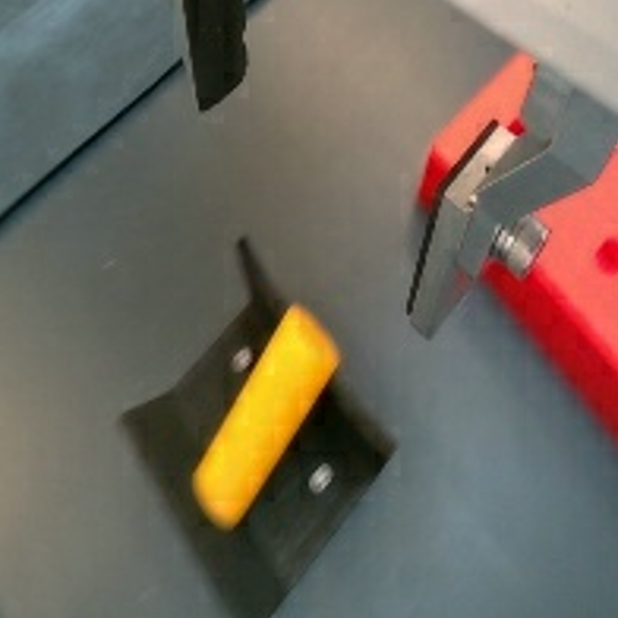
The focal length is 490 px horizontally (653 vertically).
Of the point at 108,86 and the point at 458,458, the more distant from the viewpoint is the point at 108,86.
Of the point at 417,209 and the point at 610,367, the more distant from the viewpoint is the point at 417,209.
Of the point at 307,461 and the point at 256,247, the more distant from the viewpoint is the point at 256,247.
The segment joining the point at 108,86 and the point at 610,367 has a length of 0.375 metres.
